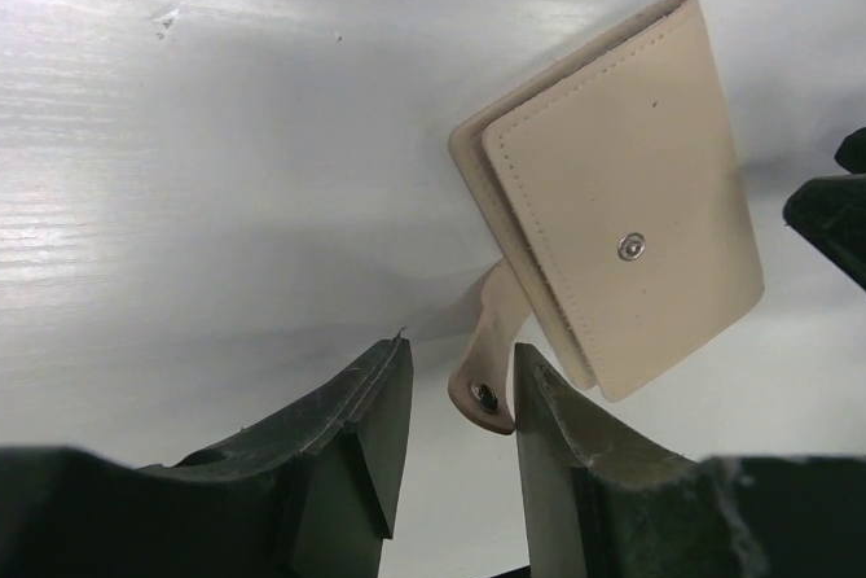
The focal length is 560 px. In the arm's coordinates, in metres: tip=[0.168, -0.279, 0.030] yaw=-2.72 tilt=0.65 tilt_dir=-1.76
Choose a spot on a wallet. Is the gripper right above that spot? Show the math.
Wallet: pixel (620, 206)
Spot straight below the gripper: (459, 352)
Offset right in the image ≈ 0.052 m
Offset up in the image ≈ 0.034 m
Image right, in the arm's axes = (cos(yaw), sin(yaw)) = (cos(-2.72), sin(-2.72)) = (-0.912, -0.409)
Image up, in the arm's axes = (-sin(yaw), cos(yaw)) = (0.409, -0.912)
Move = offset right * image right + offset up * image up = 0.052 * (-0.912, -0.409) + 0.034 * (0.409, -0.912) = (-0.034, -0.052) m
Goal = tip + move = (0.168, -0.279) + (-0.034, -0.052) = (0.134, -0.331) m
Distance to move = sqrt((-0.034)^2 + (-0.052)^2) = 0.062 m
Lined up (within 0.02 m)? 0.062 >= 0.02, so no
